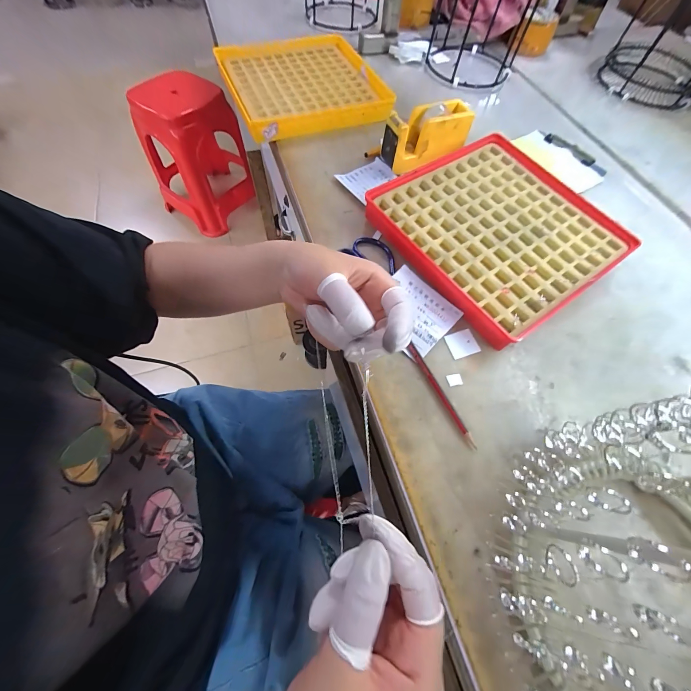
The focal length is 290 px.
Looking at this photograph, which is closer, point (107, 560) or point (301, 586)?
point (107, 560)

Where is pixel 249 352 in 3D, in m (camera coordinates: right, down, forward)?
(-0.365, 0.026, 1.107)

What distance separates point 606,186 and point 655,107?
0.297 meters

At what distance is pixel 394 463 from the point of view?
11.08 inches

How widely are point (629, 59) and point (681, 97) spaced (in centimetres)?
18.0

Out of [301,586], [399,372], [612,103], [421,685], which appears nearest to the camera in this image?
[421,685]

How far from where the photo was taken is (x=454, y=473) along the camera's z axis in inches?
11.01

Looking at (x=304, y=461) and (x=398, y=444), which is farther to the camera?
(x=304, y=461)

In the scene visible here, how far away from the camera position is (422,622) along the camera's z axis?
139 mm

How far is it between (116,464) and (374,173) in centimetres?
49.4

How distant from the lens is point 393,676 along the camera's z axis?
5.17 inches

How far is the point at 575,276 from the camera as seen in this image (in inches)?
14.63

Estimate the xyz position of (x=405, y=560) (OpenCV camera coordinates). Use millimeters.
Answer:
(30, 107, 146)

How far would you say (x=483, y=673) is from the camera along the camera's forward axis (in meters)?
0.217

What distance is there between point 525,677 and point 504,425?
184 mm

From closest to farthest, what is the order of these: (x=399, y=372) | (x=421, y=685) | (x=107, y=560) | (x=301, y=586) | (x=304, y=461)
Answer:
1. (x=421, y=685)
2. (x=107, y=560)
3. (x=399, y=372)
4. (x=301, y=586)
5. (x=304, y=461)

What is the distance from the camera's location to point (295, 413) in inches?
19.09

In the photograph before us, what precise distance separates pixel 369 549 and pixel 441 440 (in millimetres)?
174

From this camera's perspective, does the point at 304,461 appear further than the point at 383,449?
Yes

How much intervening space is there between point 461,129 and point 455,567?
21.37 inches

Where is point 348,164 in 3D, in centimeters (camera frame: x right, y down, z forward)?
(0.5, -29.6, 47.8)

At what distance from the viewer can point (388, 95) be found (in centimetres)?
50.0

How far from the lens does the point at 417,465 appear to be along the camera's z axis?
0.926 ft
